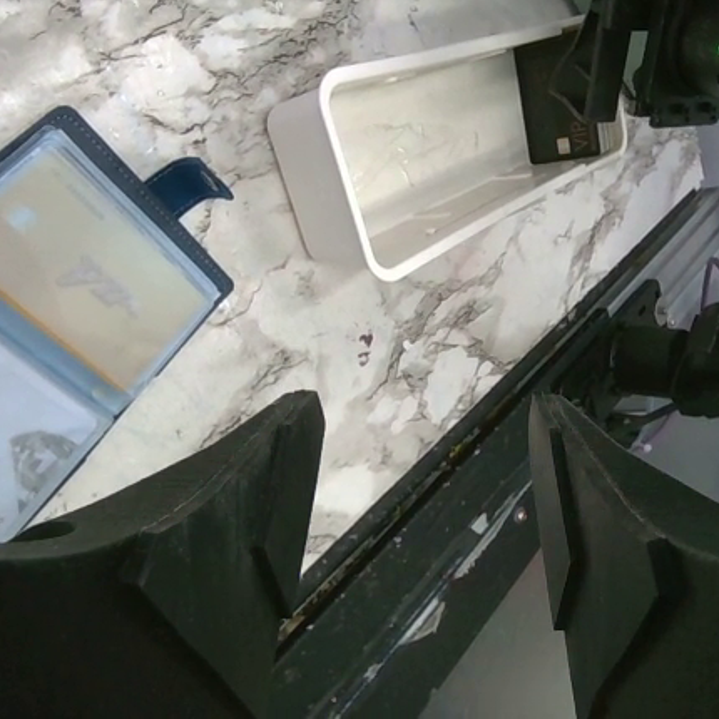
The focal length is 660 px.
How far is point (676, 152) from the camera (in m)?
0.694
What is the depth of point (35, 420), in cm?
25.0
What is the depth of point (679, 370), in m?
0.533
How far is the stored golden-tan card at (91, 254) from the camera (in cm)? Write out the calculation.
Actual size ≈ 5.6 cm
Edge pixels: (32, 321), (128, 214)
Size in pixels = √((128 − 32)² + (321 − 214)²) = 144 px
Depth = focal length × actual size / size in pixels = 660 × 5.6 / 144 = 25.7 cm
